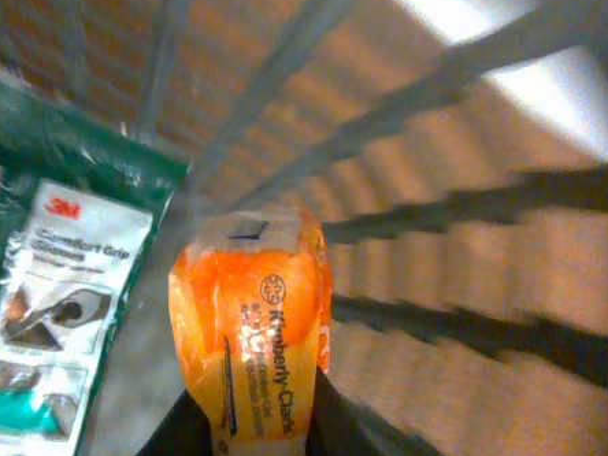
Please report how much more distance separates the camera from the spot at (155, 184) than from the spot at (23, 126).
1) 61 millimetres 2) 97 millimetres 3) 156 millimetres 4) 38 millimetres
4
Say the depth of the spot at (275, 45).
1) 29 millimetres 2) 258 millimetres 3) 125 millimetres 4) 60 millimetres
3
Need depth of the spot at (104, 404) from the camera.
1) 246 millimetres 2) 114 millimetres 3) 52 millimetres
1
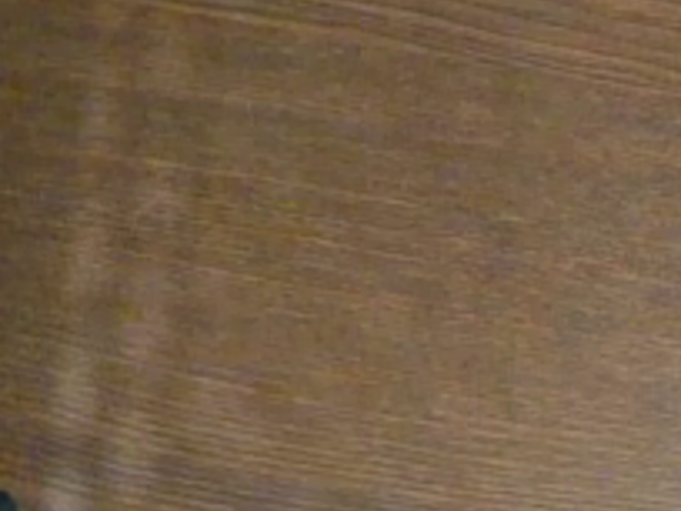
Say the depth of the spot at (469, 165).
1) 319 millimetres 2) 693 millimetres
1
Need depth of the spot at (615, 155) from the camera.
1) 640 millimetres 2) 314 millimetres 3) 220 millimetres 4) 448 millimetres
2
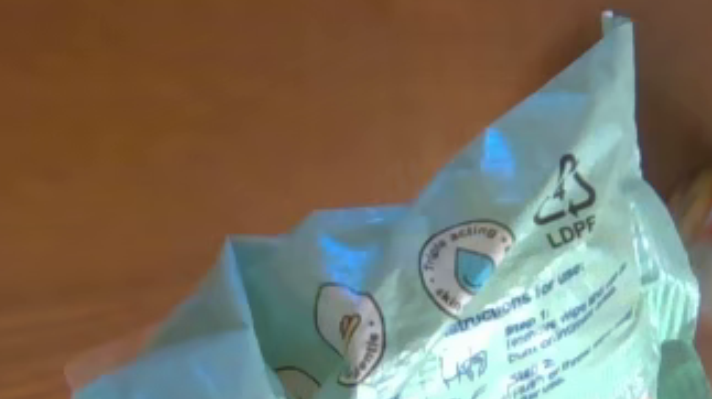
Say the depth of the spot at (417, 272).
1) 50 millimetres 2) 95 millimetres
2
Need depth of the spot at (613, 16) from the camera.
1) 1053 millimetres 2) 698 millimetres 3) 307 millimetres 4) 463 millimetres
3
